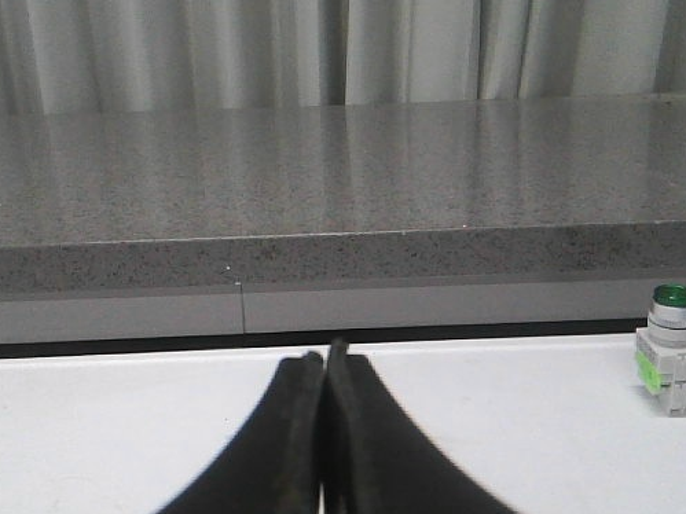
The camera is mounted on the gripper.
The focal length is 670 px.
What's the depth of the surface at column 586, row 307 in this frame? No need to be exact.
Around 55 centimeters.
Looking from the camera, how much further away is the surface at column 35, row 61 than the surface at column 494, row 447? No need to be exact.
Around 63 centimeters.
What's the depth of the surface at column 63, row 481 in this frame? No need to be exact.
Around 40 centimeters.
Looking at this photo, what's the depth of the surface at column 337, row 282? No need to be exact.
Around 53 centimeters.
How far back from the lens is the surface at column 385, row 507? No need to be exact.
Around 7 centimeters.
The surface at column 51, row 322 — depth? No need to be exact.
Around 54 centimeters.
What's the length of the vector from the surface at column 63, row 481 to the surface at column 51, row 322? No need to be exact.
Around 17 centimeters.
